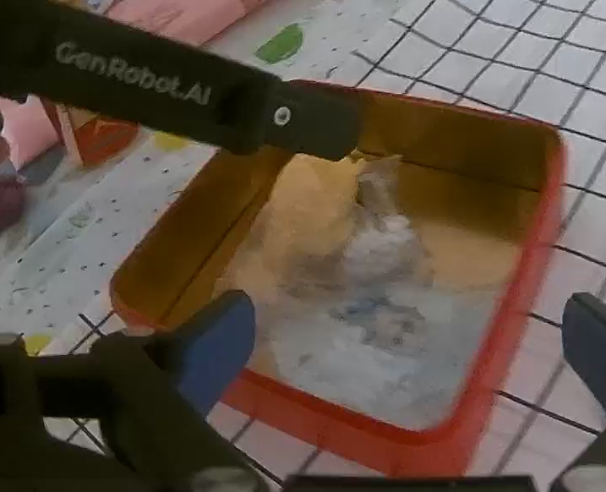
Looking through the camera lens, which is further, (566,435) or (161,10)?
(161,10)

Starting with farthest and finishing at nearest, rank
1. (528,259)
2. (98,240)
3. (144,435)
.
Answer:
(98,240), (528,259), (144,435)

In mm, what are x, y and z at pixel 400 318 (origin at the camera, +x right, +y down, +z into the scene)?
(48, 36, 312)

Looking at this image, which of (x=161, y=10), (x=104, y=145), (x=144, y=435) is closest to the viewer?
(x=144, y=435)

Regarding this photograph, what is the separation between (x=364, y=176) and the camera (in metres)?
0.361

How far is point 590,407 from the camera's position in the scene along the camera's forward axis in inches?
10.61

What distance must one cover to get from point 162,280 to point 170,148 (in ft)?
0.526

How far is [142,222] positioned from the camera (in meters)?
0.427

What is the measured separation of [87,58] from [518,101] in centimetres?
36.4

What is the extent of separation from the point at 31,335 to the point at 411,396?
248mm

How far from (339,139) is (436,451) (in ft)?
0.424

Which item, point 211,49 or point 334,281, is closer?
point 334,281

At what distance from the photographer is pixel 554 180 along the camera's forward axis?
28.8 centimetres

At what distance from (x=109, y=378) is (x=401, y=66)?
0.428 m

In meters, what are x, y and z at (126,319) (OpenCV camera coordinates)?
(-0.087, 0.037, 0.301)

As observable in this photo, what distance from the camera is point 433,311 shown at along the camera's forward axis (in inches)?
12.26

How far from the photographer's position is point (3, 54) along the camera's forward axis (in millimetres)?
108

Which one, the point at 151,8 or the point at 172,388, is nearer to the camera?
the point at 172,388

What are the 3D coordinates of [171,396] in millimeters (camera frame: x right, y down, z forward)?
(-18, 20, 80)

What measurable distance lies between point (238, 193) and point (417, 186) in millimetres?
110

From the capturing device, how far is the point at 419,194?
0.380m

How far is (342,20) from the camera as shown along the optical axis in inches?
21.09

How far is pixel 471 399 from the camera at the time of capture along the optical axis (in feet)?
0.753
